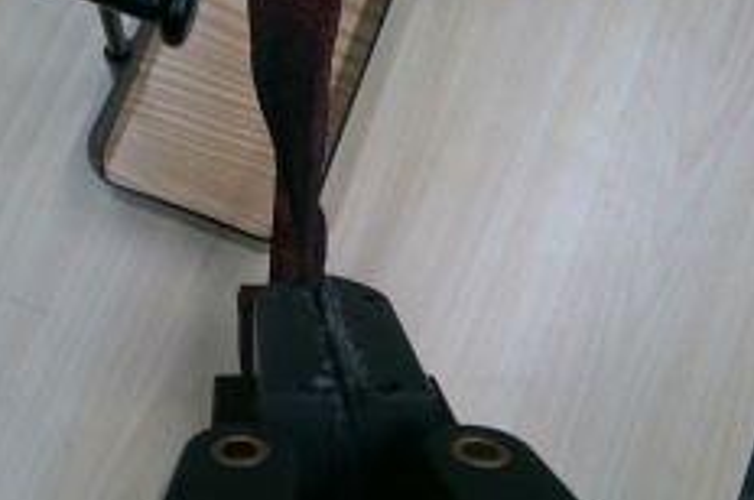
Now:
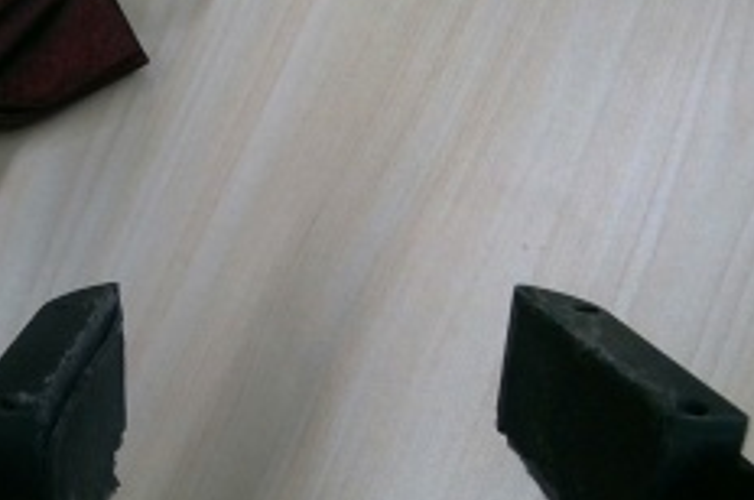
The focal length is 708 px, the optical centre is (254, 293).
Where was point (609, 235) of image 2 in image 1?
[556, 397]
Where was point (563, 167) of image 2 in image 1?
[529, 357]
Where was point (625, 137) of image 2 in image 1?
[564, 337]
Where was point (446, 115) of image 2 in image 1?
[459, 330]
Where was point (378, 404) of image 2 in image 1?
out of view
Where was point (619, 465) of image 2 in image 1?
on the gripper
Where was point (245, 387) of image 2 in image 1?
out of view
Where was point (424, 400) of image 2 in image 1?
out of view
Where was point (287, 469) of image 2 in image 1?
out of view
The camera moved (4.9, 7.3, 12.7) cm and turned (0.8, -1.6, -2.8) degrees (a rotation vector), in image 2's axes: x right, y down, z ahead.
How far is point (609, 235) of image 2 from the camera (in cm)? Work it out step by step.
In image 1: (556, 397)
Lens distortion: small
With the camera's turn undone = (556, 397) rotated by (-0.8, 1.6, 2.8) degrees = (575, 424)
Parallax in y = 424 - 235 = 189 px
Pixels from centre = 424 - 293 = 131 px
Depth = (focal length * move down - pixels from centre * move ahead) / parallax = (708 * 7.3 - 131 * 12.7) / 189 = (5168.4 - 1663.7) / 189 = 3504.7 / 189 = 18.5 cm
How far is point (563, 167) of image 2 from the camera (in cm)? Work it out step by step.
In image 1: (529, 357)
Lens distortion: small
With the camera's turn undone = (529, 357) rotated by (-0.8, 1.6, 2.8) degrees = (549, 382)
Parallax in y = 382 - 167 = 215 px
Pixels from centre = 382 - 293 = 89 px
Depth = (focal length * move down - pixels from centre * move ahead) / parallax = (708 * 7.3 - 89 * 12.7) / 215 = (5168.4 - 1130.3) / 215 = 4038.1 / 215 = 18.8 cm
